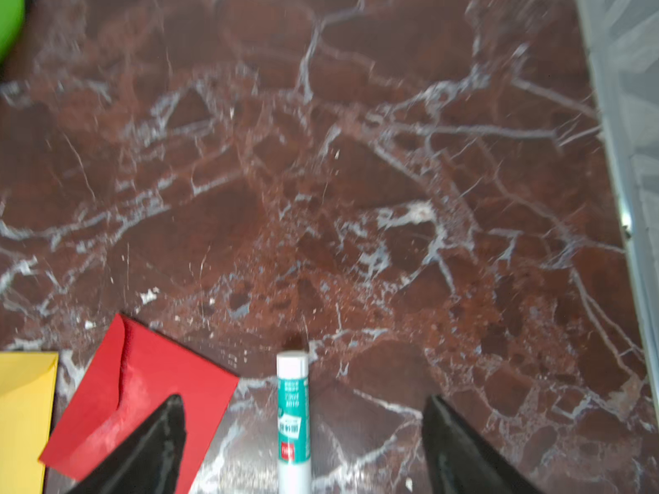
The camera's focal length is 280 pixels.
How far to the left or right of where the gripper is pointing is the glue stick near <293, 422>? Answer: Left 0.7 cm.
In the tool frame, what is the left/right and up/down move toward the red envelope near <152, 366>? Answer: Left 11.7 cm / down 8.9 cm.
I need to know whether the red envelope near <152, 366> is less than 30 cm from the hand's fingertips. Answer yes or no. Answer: Yes.
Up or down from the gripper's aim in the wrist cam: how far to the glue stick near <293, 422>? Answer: Down 10.5 cm.
